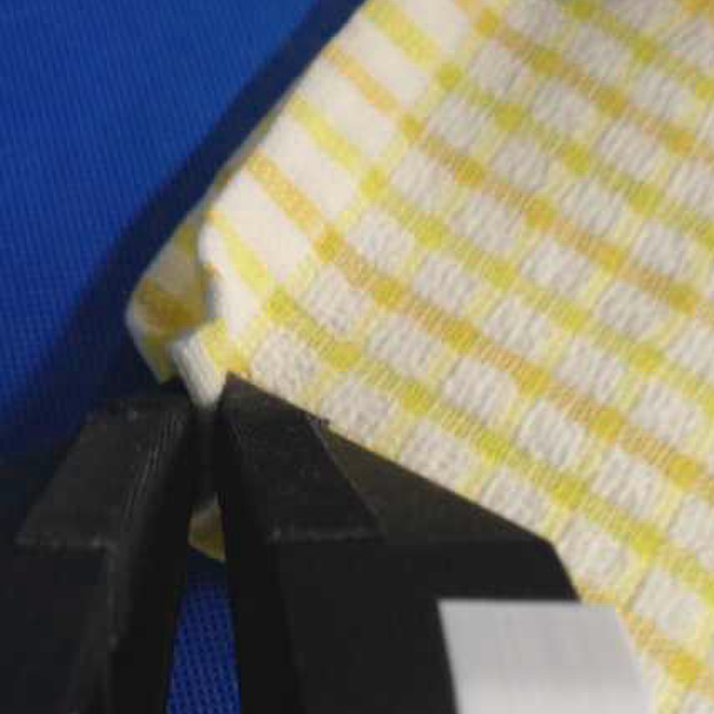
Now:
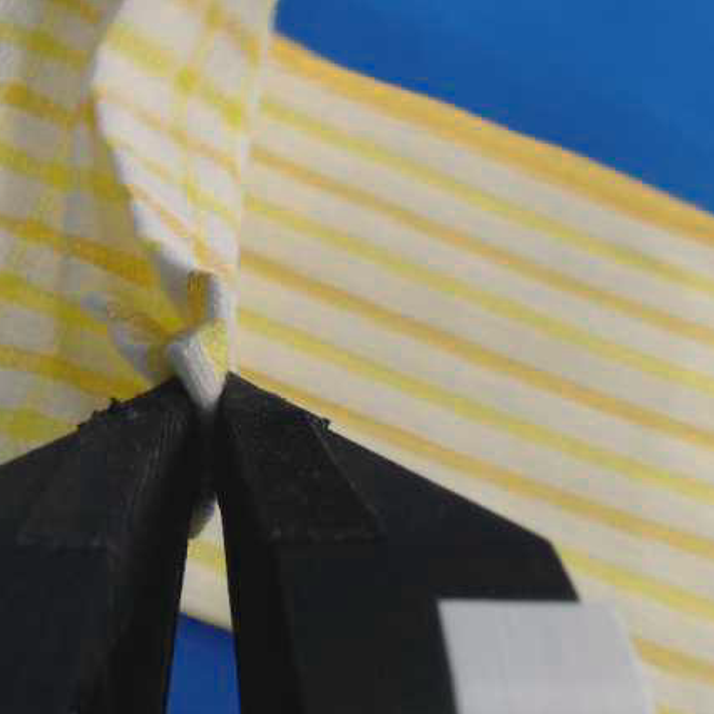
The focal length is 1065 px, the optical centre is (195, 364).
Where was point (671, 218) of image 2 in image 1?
out of view
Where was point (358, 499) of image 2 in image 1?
on the gripper
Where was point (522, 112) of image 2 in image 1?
out of view
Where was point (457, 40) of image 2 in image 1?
out of view
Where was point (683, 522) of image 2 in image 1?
out of view
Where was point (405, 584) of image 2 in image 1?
on the gripper
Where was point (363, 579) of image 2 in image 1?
on the gripper
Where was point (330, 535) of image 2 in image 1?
on the gripper
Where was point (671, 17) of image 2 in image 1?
out of view
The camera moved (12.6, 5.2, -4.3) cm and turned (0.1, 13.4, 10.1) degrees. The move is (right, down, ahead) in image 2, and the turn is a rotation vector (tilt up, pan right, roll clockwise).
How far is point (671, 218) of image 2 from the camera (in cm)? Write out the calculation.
Same point in image 1: out of view, so can't triangulate
Depth by eye ~ 24.8 cm
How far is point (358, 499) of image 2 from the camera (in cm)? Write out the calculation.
Same point in image 1: it moves with the camera, so can't triangulate
Depth by eye ~ 9.3 cm
